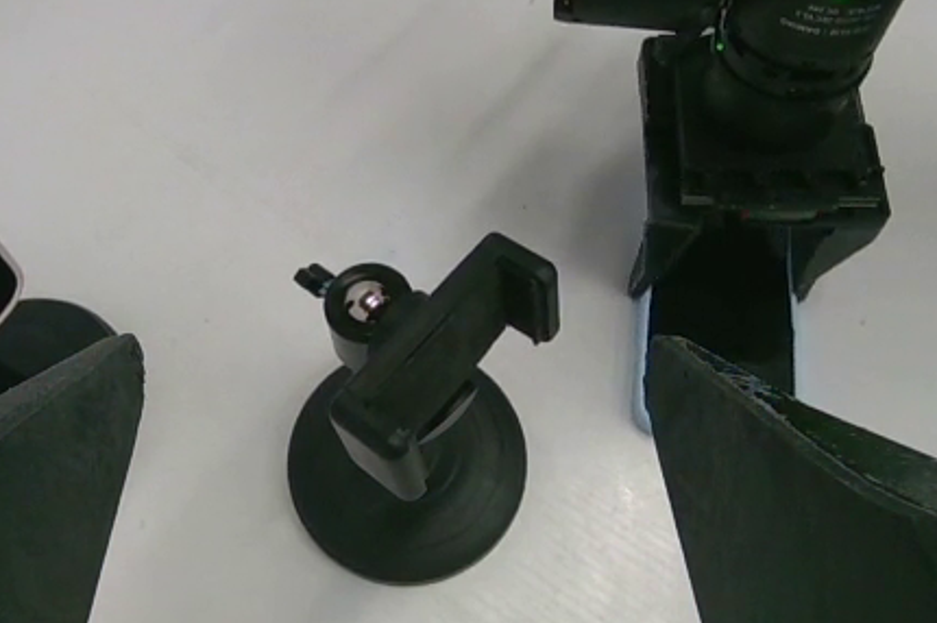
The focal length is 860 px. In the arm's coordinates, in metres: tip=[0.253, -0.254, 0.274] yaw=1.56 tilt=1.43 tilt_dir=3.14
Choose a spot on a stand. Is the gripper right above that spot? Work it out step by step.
Stand: at (415, 417)
Where the gripper would land: (441, 607)
Error right in the picture ≈ -0.001 m
Error up in the picture ≈ 0.020 m
Picture right, in the arm's axes = (cos(yaw), sin(yaw)) = (cos(1.56), sin(1.56)) = (0.011, 1.000)
Picture up, in the arm's axes = (-sin(yaw), cos(yaw)) = (-1.000, 0.011)
Move = error right * picture right + error up * picture up = -0.001 * (0.011, 1.000) + 0.020 * (-1.000, 0.011) = (-0.020, -0.001) m
New position = tip + move = (0.253, -0.254) + (-0.020, -0.001) = (0.233, -0.255) m
Distance to move = sqrt((-0.020)^2 + (-0.001)^2) = 0.02002 m
Lined up (within 0.02 m)? 0.02002 >= 0.02, so no
